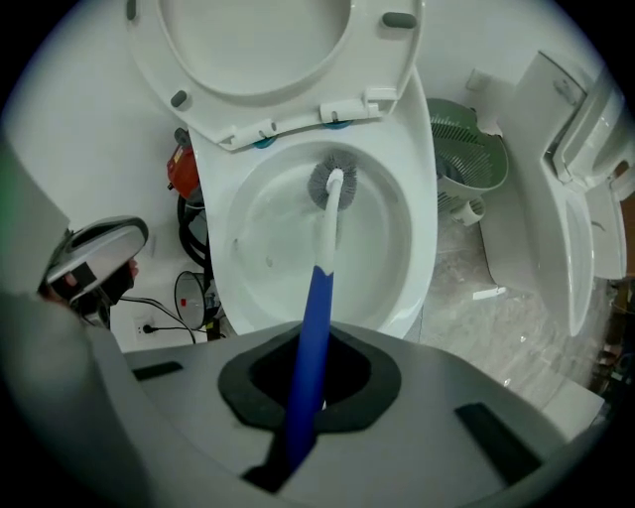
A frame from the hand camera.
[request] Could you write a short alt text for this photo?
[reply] A gripper holds a blue-handled brush inside an open white toilet.
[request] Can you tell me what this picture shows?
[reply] It is a view from above of a toilet with its seat raised and a brush with a blue and white handle reaching into the bowl, with a green basket and another white toilet-like fixture to the right.
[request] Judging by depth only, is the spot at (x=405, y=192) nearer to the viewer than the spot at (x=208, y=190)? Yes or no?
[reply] yes
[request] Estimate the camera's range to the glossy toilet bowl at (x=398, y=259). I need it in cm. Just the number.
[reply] 21.4
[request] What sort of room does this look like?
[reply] A bathroom-like space with white walls
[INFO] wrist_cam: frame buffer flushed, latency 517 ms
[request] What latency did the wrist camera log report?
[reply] The log reported a latency of 517 ms.
